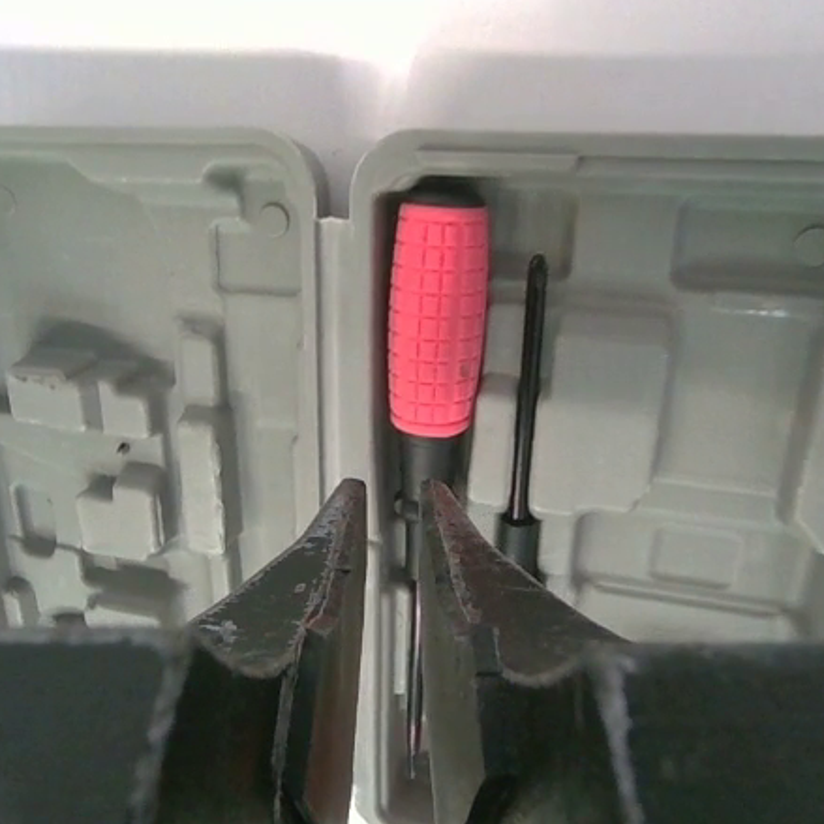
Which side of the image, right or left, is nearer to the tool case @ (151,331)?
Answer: left
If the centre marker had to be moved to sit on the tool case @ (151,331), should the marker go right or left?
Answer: left
